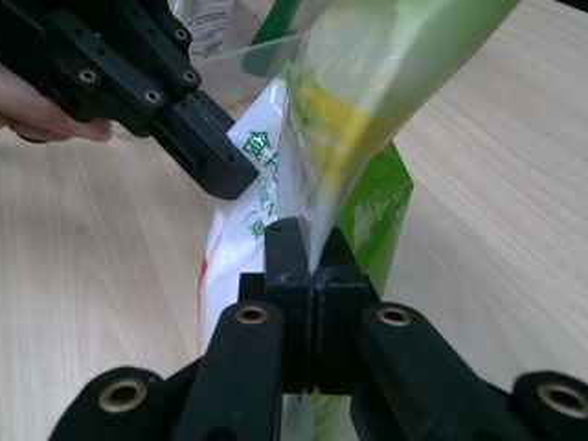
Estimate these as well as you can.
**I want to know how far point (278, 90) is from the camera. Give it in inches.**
It's 5.8 in away.

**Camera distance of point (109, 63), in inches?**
5.3 in, roughly.

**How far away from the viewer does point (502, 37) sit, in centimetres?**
About 41.2 cm from the camera.

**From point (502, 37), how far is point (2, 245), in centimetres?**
I'd say 47.3 cm.

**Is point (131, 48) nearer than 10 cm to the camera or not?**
No

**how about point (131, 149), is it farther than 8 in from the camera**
Yes

